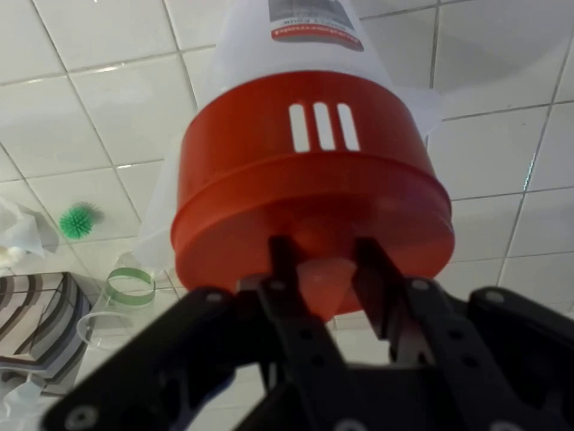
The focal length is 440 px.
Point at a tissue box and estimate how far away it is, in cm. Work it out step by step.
Position in the image: (22, 340)
Edge pixels: (14, 371), (39, 274)
Span in the image = √((39 - 14)² + (371 - 274)²) = 100 px
Physical span ≈ 13.4 cm
Depth = focal length · physical span / span in the image = 440 · 13.4 / 100 = 59.0 cm
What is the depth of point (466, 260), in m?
0.569
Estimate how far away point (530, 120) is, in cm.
42.9
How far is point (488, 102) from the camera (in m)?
0.418
